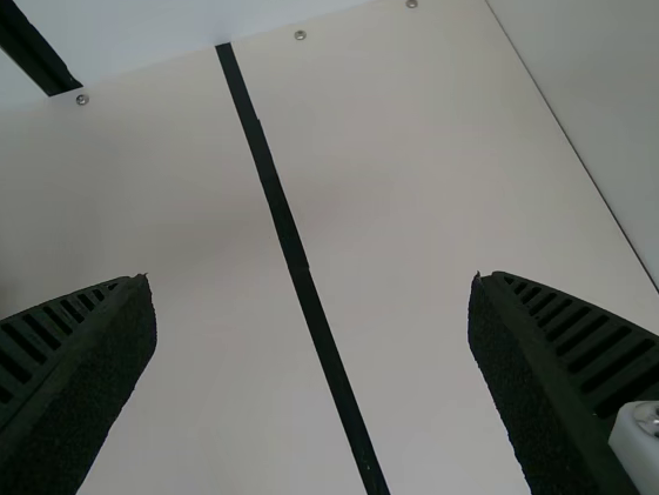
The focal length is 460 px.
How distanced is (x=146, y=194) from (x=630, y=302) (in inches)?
19.07

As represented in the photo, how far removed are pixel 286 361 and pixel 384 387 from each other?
9.1 centimetres

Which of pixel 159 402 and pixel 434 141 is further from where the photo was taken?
pixel 434 141

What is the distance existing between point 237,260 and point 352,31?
0.30 meters

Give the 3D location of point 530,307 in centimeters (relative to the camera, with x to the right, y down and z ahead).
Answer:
(4.2, 1.3, 9.5)

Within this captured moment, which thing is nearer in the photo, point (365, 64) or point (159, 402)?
point (159, 402)

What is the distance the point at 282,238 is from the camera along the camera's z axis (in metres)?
0.46

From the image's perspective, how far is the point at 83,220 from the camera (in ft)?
1.55

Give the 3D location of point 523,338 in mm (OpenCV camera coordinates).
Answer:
(37, 17, 85)

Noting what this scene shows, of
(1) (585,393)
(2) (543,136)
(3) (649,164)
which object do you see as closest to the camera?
(1) (585,393)

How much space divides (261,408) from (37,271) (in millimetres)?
261

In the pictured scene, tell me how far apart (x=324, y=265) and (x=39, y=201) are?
30.4 centimetres

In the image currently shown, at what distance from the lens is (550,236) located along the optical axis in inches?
17.45

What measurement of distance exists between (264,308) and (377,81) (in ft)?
0.92

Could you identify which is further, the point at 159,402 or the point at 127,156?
the point at 127,156

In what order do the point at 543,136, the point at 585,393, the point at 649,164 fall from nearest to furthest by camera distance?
the point at 585,393 → the point at 649,164 → the point at 543,136

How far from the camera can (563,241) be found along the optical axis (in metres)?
0.44

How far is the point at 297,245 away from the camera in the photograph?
1.485 ft

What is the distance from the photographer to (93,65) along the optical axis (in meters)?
0.51

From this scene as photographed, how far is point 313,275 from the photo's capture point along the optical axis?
44.2 cm

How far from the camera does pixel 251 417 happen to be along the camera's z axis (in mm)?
400

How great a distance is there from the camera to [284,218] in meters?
0.46

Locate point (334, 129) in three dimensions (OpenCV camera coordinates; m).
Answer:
(0.005, -0.125, 0.496)
